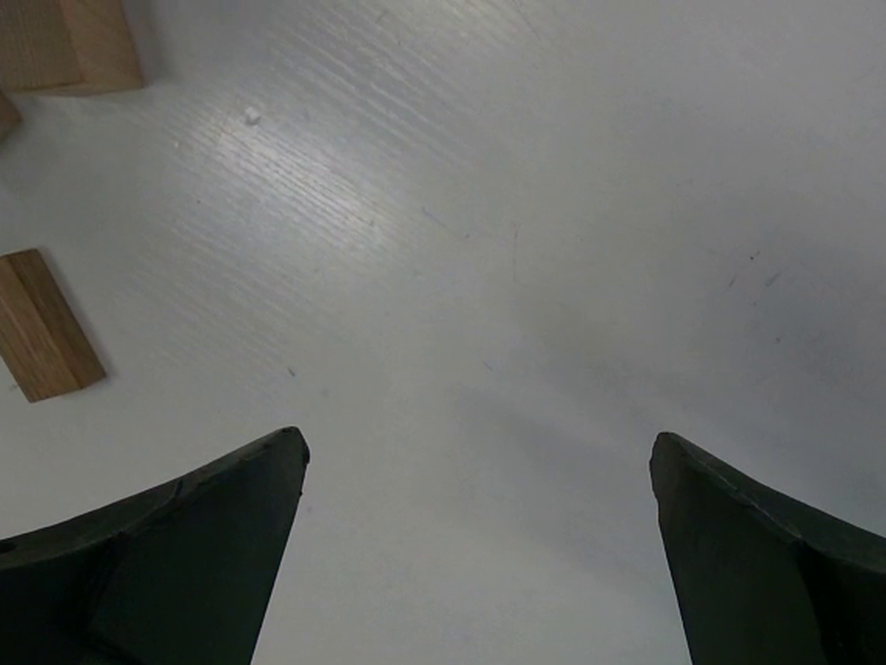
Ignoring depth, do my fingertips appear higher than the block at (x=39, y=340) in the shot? No.
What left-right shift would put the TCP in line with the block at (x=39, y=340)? That's 184 mm to the left.
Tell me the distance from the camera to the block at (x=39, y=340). About 248 mm from the camera.
